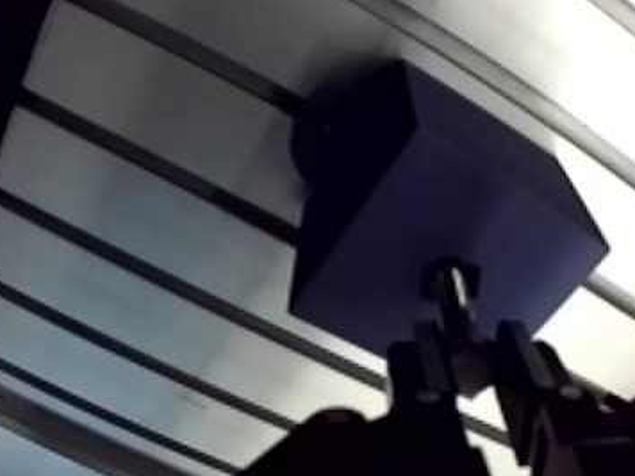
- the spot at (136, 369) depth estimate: 32.9 cm.
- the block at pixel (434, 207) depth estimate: 19.6 cm.
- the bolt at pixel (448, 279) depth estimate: 20.0 cm.
